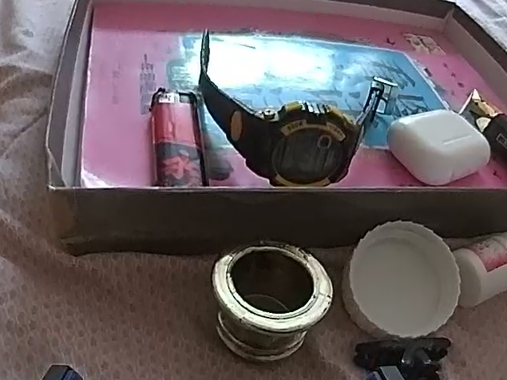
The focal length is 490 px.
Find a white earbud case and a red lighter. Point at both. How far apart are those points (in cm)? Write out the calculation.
White earbud case: pixel (438, 148), depth ≈ 22.8 cm
Red lighter: pixel (175, 140), depth ≈ 21.8 cm
Difference in the image plane ≈ 12.9 cm
Depth difference = 22.8 − 21.8 = 1.0 cm
Distance = √(difference in the image plane² + depth difference²) = √(12.9² + 1.0²) = 12.9 cm
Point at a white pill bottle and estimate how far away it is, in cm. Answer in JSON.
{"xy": [497, 264], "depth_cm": 19.7}
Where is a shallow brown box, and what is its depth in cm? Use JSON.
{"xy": [317, 220], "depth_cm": 19.5}
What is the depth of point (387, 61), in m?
0.319
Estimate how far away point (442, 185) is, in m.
0.235
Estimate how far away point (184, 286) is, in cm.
19.0
